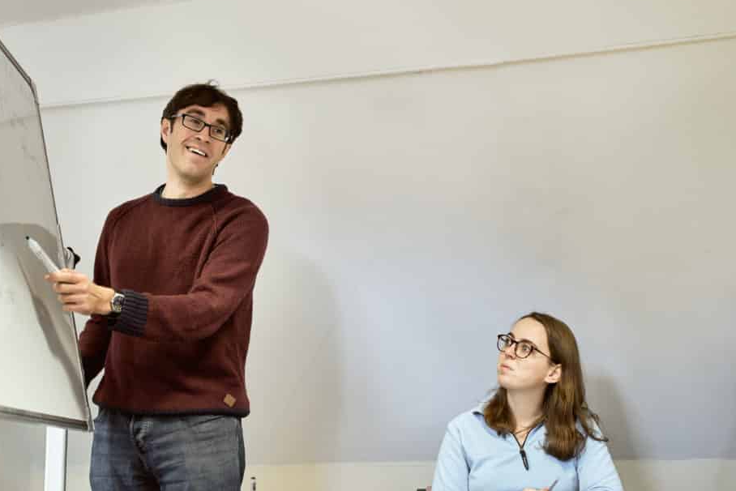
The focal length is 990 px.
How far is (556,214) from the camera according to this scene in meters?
3.38

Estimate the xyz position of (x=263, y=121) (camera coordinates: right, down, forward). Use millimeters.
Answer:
(-378, -452, 3629)

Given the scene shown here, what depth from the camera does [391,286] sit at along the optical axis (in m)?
3.57

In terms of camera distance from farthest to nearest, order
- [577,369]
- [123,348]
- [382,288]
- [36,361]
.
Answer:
[382,288]
[577,369]
[123,348]
[36,361]

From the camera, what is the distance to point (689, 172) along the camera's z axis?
3226 mm

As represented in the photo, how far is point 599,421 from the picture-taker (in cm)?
313

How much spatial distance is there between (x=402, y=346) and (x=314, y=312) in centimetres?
35

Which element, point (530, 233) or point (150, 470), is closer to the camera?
point (150, 470)

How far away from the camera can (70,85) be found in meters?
3.82

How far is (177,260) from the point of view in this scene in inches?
96.9

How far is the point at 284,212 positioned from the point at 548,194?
97 cm

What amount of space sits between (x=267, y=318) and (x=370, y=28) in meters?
1.13

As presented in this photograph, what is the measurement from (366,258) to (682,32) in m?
1.32

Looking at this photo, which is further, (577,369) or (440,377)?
(440,377)

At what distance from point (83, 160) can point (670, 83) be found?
2175 mm

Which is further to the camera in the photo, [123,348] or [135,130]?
[135,130]

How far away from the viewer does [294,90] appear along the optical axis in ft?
11.7

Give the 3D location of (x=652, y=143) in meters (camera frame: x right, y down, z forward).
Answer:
(0.94, -0.34, 3.23)

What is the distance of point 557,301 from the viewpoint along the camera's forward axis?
11.2ft

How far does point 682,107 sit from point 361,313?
4.37ft

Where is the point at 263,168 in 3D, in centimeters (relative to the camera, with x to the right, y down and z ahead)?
(-38, -28, 364)

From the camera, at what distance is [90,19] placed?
152 inches

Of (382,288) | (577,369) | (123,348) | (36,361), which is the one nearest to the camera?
(36,361)
